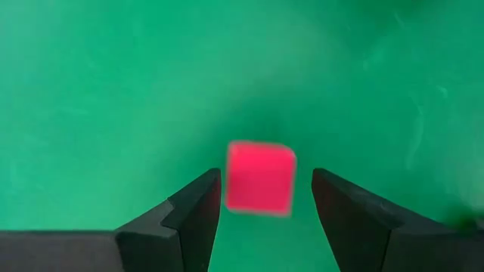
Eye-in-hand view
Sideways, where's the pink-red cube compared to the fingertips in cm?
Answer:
0.2 cm to the left
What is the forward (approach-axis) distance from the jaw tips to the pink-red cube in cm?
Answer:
2.6 cm
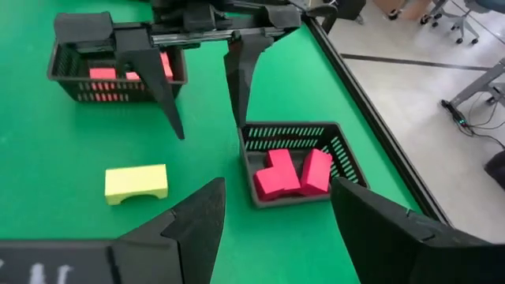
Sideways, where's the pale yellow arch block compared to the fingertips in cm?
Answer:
13.0 cm to the left
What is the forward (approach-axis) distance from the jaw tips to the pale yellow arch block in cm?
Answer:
13.0 cm
